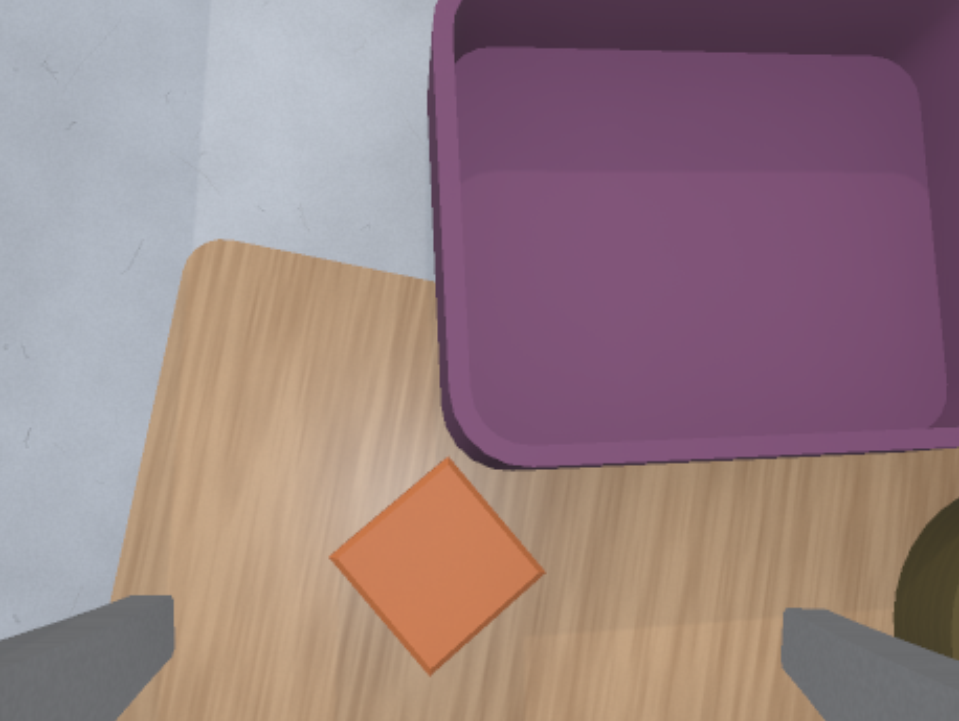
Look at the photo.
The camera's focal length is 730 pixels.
My hand camera: how far up or down to the cube from my aim?
Answer:
1.0 centimetres up
Still short of the tray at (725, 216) after the jaws advance 12 centimetres straight ahead?
Answer:
no
From the wrist cam's point of view, where is the tray relative to the gripper's aim, horizontally and vertically?
Answer:
6.0 centimetres to the right and 8.5 centimetres up
How far left/right must the TCP travel to sit in line with the cube?
Answer:
0.8 centimetres to the left
